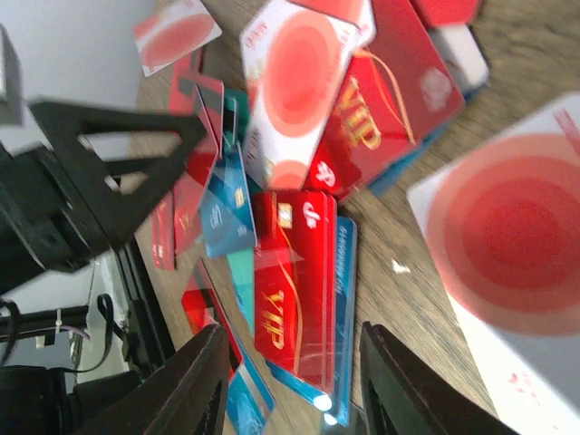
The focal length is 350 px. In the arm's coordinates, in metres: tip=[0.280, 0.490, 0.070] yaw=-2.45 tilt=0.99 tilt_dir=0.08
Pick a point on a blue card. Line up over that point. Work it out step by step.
Blue card: pixel (346, 272)
Going straight down, the gripper lands at: (402, 319)
Gap right in the picture ≈ -0.023 m
Gap up in the picture ≈ 0.016 m
Picture right, in the arm's axes = (cos(yaw), sin(yaw)) = (cos(-2.45), sin(-2.45)) = (-0.770, -0.638)
Picture up, in the arm's axes = (-sin(yaw), cos(yaw)) = (0.638, -0.770)
Move = gap right × picture right + gap up × picture up = -0.023 × (-0.770, -0.638) + 0.016 × (0.638, -0.770) = (0.028, 0.002) m
New position = tip + move = (0.280, 0.490) + (0.028, 0.002) = (0.308, 0.492) m
Length of the move = √(0.028² + 0.002²) = 0.028 m
Lined up before moving (within 0.02 m)? 0.028 ≥ 0.02, so no
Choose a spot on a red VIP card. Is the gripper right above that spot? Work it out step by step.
Red VIP card: pixel (294, 299)
Going straight down, the gripper lands at: (402, 319)
Gap right in the picture ≈ -0.055 m
Gap up in the picture ≈ 0.000 m
Picture right, in the arm's axes = (cos(yaw), sin(yaw)) = (cos(-2.45), sin(-2.45)) = (-0.770, -0.638)
Picture up, in the arm's axes = (-sin(yaw), cos(yaw)) = (0.638, -0.770)
Move = gap right × picture right + gap up × picture up = -0.055 × (-0.770, -0.638) + 0.000 × (0.638, -0.770) = (0.042, 0.035) m
New position = tip + move = (0.280, 0.490) + (0.042, 0.035) = (0.322, 0.525) m
Length of the move = √(0.042² + 0.035²) = 0.055 m
Lined up (within 0.02 m)? 0.055 ≥ 0.02, so no
